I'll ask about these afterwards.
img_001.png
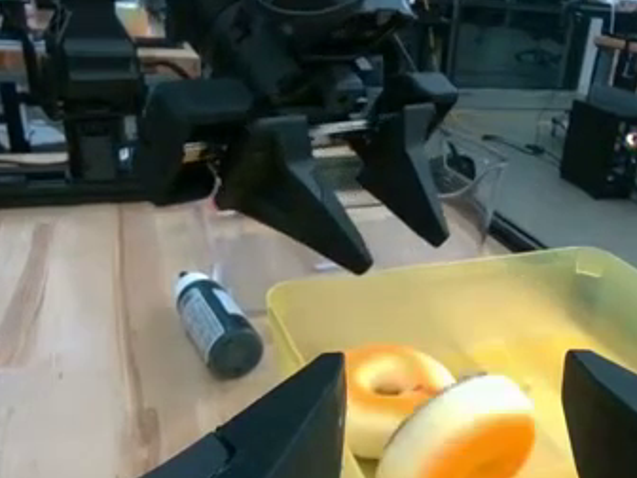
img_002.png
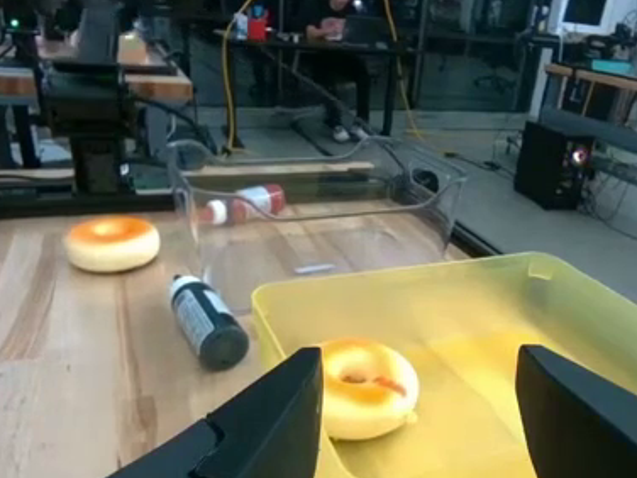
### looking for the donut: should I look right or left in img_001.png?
right

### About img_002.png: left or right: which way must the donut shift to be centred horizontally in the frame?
right

